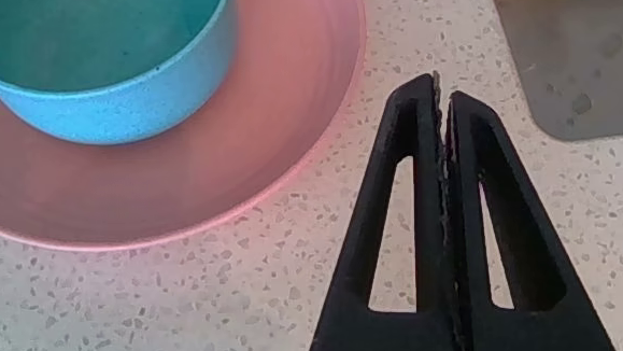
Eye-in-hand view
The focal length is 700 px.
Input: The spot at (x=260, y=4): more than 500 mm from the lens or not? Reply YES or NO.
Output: NO
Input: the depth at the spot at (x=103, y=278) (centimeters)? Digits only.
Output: 26.8
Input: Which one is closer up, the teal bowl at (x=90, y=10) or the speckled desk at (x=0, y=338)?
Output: speckled desk
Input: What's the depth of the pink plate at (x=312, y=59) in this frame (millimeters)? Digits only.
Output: 289
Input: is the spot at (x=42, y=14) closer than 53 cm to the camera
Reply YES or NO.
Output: YES
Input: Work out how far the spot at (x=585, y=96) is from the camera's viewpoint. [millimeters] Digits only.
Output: 562
